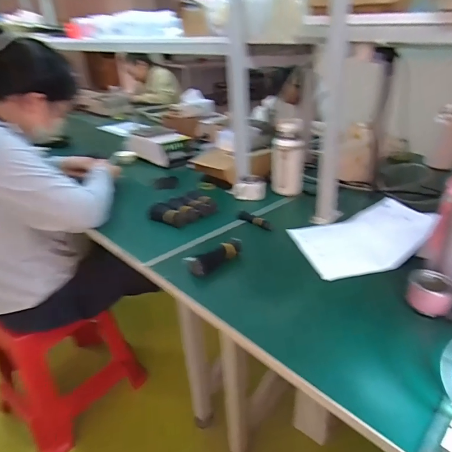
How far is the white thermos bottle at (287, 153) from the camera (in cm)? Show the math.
Endpoints: (289, 118), (286, 196)
True span ≈ 23.4 cm
Span in the image = √((289 - 286)² + (196 - 118)²) = 78 px
Focal length ≈ 350 px
Distance from the camera = focal length · true span / span in the image = 350 · 23.4 / 78 = 105.0 cm
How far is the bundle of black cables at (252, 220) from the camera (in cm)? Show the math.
Endpoints: (238, 213), (270, 227)
True span ≈ 9.0 cm
Span in the image = √((270 - 238)² + (227 - 213)²) = 35 px
Distance from the camera = focal length · true span / span in the image = 350 · 9.0 / 35 = 90.0 cm
